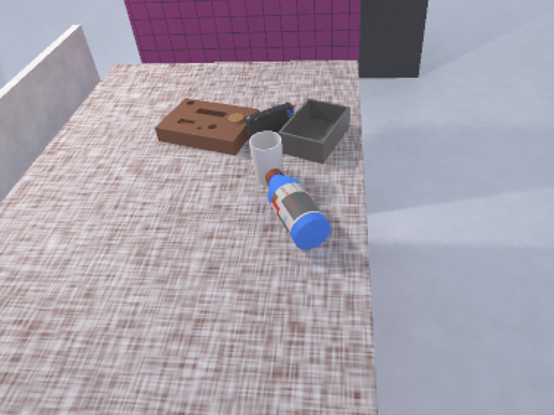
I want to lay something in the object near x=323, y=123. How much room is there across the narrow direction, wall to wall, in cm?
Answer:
8
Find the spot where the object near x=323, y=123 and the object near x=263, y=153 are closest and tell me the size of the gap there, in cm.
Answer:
4
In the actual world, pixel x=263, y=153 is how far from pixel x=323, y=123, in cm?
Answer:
22
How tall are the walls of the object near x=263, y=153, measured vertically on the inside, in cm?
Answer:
7
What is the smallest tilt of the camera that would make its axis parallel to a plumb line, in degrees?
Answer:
47
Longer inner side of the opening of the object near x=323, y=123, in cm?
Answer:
12
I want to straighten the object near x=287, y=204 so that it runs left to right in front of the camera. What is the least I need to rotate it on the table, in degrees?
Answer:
67
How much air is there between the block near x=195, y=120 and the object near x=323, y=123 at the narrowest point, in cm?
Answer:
8
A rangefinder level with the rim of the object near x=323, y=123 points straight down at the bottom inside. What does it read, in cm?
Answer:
4
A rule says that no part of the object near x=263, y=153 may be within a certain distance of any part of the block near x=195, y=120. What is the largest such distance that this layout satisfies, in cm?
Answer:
7
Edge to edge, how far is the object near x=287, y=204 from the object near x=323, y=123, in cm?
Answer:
8
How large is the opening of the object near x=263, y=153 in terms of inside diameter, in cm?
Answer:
5
